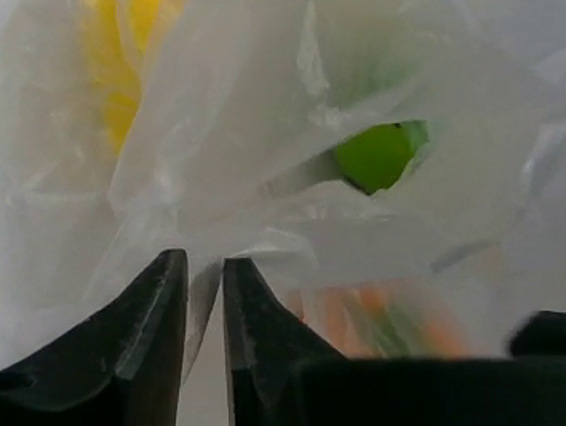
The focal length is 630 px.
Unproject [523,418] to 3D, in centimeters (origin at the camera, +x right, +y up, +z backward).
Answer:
(1.2, -1.0, -3.3)

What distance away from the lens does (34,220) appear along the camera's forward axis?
0.258 metres

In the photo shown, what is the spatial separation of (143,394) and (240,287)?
0.117 feet

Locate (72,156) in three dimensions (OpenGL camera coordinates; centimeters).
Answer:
(-9.2, 2.5, -26.6)

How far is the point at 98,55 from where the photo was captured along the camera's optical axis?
267mm

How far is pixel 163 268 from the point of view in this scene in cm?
13.3

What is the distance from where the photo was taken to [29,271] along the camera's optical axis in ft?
0.834

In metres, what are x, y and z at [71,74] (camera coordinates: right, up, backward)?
(-0.094, 0.062, -0.270)

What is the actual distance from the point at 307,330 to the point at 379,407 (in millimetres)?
64

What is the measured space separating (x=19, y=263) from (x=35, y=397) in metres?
0.203

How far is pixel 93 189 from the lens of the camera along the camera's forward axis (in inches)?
10.56

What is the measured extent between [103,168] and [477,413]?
255 mm

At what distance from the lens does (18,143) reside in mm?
260

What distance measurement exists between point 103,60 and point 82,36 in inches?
0.66

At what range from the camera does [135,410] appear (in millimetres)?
82

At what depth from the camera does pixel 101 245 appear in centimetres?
26.8

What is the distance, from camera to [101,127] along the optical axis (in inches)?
10.69
